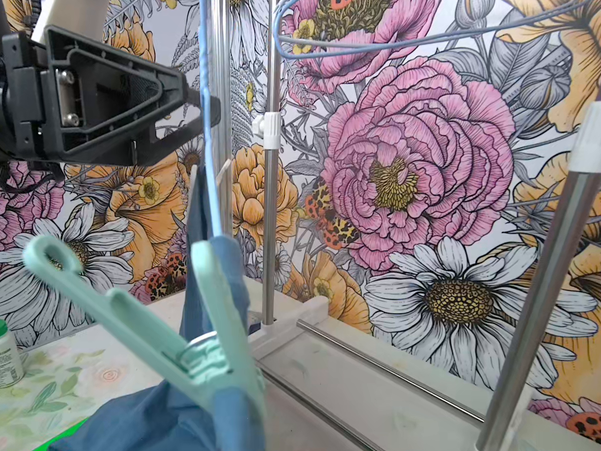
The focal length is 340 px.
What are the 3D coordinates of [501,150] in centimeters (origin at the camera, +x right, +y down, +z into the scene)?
(28.6, -9.8, 57.8)

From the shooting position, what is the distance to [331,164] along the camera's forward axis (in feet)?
2.50

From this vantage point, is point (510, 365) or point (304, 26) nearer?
point (510, 365)

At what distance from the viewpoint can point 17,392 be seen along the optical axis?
1.508ft

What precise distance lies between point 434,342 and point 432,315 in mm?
51

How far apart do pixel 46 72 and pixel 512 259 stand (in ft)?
2.08

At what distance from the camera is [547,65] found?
53.5 centimetres

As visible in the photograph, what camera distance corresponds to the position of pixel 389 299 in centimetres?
73.0

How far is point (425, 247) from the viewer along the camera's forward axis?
2.189 feet

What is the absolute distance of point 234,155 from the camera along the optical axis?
94.2cm

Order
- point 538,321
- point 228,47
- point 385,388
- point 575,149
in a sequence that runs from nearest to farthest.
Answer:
point 575,149 → point 538,321 → point 385,388 → point 228,47

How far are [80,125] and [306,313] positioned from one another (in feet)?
2.00

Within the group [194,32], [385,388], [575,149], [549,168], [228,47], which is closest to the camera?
[575,149]

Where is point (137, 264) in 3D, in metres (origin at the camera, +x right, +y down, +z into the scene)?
(-0.427, 0.095, 0.809)

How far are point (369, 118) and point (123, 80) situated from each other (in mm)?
549

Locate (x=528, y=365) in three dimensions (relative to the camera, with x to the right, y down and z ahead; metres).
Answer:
(0.231, 0.138, 0.387)

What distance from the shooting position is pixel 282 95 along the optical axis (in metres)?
0.81

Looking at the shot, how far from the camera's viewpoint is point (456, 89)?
1.971ft

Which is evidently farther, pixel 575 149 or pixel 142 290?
pixel 142 290

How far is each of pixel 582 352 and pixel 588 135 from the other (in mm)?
369

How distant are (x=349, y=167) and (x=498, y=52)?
0.892 feet

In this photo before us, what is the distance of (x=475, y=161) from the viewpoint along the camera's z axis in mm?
599

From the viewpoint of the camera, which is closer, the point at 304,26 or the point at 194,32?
the point at 304,26
